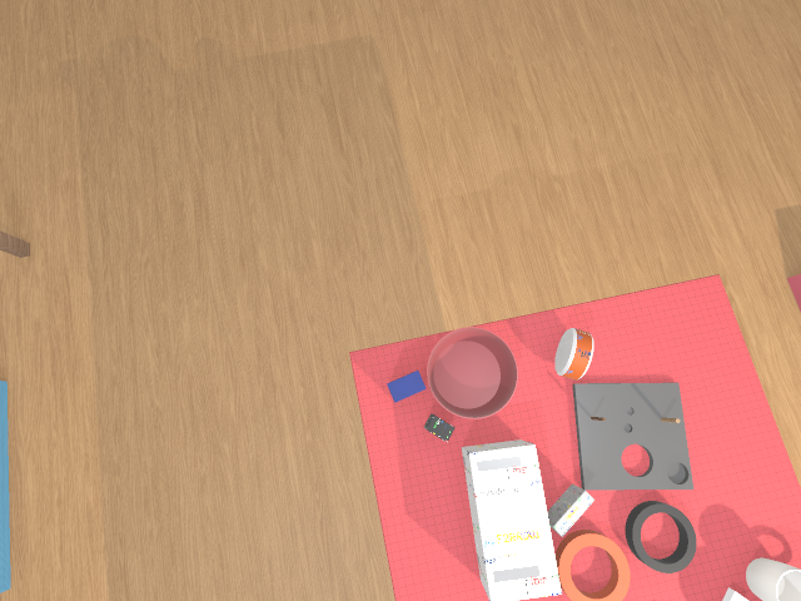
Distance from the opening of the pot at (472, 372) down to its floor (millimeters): 64 millimeters
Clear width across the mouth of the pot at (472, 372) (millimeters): 145 millimeters
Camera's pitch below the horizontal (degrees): 77°
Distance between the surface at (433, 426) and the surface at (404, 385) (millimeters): 79 millimeters
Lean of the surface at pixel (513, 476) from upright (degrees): 90°
